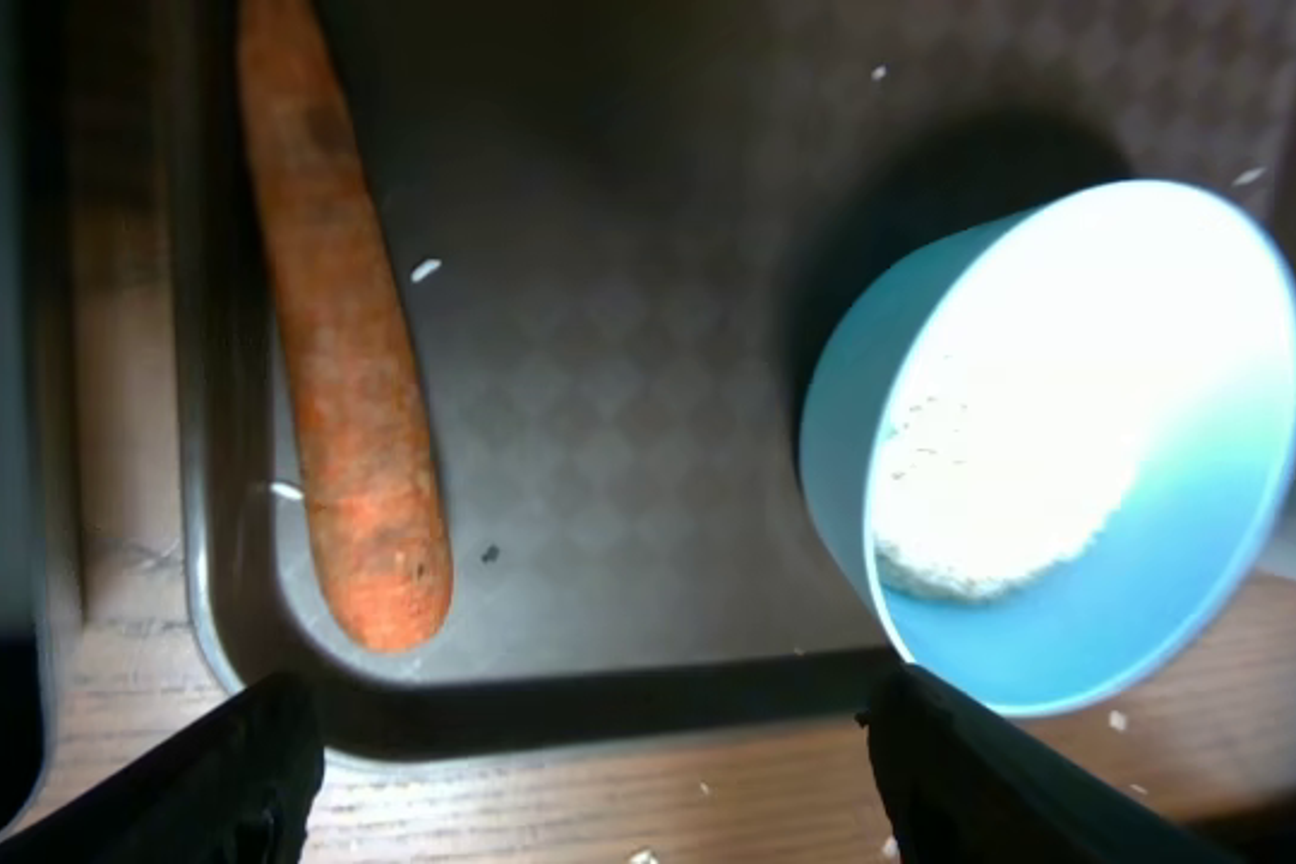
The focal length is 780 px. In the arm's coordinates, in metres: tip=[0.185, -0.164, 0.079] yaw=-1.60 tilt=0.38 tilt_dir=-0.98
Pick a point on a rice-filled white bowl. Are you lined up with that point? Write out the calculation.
Rice-filled white bowl: pixel (1093, 322)
Where the gripper would land: (465, 492)
Error right in the image ≈ 0.156 m
Error up in the image ≈ 0.038 m
Image right, in the arm's axes = (cos(yaw), sin(yaw)) = (cos(-1.60), sin(-1.60)) = (-0.029, -1.000)
Image up, in the arm's axes = (-sin(yaw), cos(yaw)) = (1.000, -0.029)
Move = error right × image right + error up × image up = 0.156 × (-0.029, -1.000) + 0.038 × (1.000, -0.029) = (0.033, -0.157) m
Target = tip + move = (0.185, -0.164) + (0.033, -0.157) = (0.218, -0.321) m
Distance to move = √(0.033² + (-0.157)²) = 0.160 m
Lined up (within 0.02 m)? 0.160 ≥ 0.02, so no
